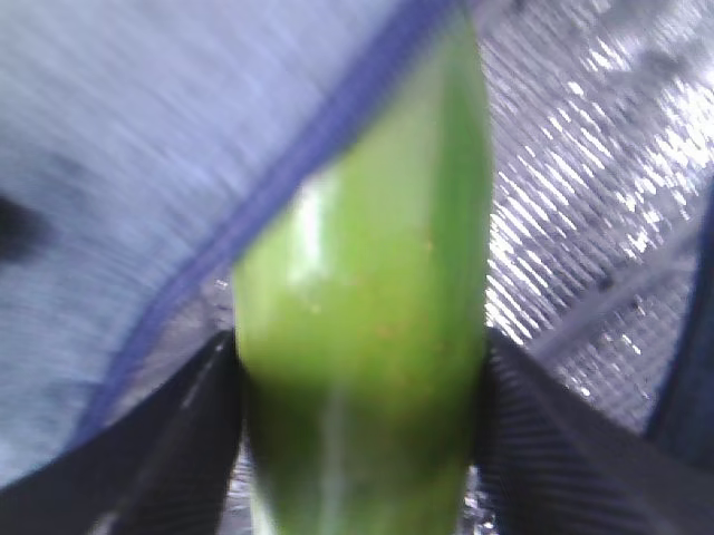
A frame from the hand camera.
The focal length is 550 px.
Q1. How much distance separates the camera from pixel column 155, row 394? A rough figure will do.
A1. 9cm

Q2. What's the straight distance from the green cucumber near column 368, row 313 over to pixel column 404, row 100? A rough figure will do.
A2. 4cm

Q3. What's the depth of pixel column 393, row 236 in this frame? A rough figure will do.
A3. 9cm

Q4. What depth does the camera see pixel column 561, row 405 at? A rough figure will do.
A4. 9cm

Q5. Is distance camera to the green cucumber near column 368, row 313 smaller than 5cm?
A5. no

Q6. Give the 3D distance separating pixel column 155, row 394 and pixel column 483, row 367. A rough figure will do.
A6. 6cm

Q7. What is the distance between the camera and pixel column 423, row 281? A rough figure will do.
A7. 10cm

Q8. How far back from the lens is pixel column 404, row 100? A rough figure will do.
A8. 9cm

